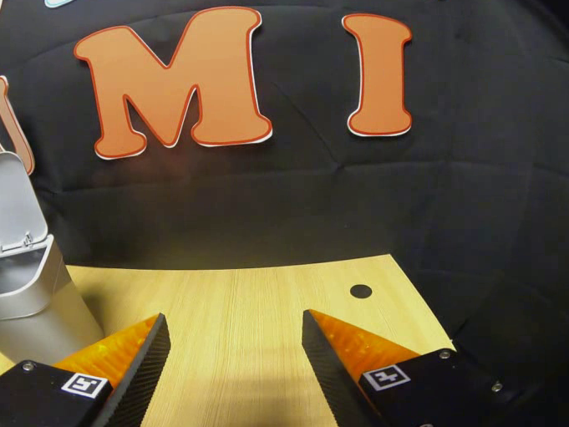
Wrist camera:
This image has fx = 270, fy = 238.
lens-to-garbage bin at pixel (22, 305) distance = 206 millimeters
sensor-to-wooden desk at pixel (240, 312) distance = 560 millimeters
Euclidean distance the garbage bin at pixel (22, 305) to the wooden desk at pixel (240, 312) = 440 millimeters
